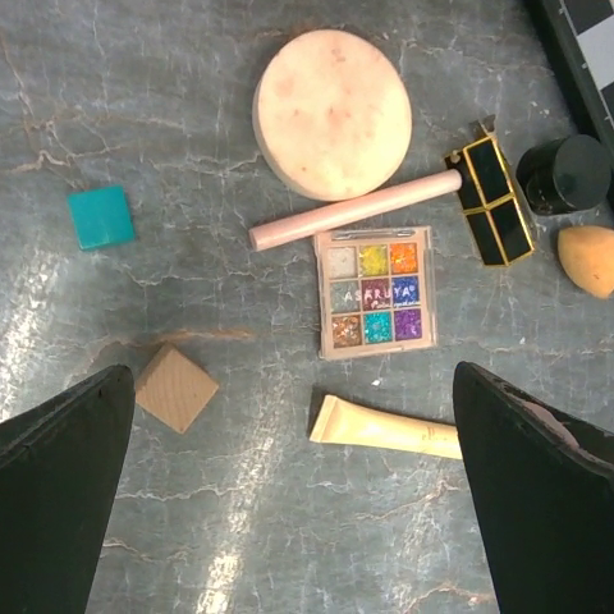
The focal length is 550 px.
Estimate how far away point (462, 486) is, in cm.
34.6
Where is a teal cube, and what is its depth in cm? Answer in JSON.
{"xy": [99, 214], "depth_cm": 24.9}
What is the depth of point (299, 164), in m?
0.290
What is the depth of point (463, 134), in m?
0.335
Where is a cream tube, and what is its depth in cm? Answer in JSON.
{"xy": [354, 425], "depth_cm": 30.7}
